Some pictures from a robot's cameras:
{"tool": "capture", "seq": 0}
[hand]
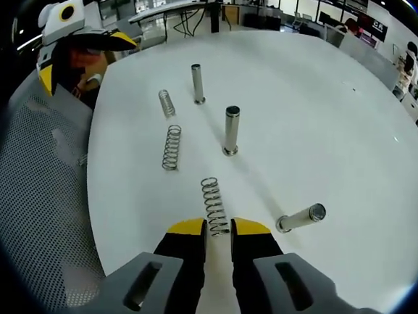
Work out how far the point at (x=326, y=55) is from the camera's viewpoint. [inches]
About 14.9 inches.
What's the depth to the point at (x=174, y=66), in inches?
Its depth is about 11.4 inches.
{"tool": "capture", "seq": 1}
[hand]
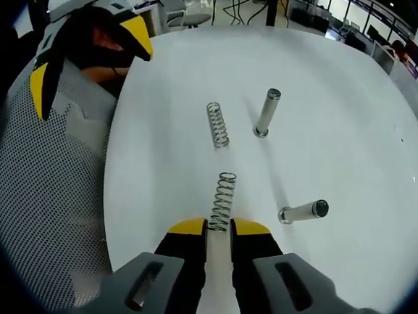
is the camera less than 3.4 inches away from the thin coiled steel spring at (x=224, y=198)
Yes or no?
No
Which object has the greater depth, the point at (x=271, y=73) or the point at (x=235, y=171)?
The point at (x=271, y=73), it's more distant.
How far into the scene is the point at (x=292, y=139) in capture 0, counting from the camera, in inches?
About 6.6 inches.
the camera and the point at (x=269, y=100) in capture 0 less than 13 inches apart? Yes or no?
Yes
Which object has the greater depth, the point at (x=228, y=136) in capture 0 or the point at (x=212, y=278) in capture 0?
The point at (x=228, y=136) in capture 0 is deeper.
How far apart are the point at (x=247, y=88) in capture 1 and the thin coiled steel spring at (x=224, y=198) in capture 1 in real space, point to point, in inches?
Roughly 6.0 inches in a straight line.
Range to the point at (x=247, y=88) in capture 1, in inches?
I'd say 7.7 inches.
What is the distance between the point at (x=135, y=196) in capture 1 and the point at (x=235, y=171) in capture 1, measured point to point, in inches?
approx 4.1 inches
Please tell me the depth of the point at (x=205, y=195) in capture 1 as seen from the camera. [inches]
That's 5.4 inches.
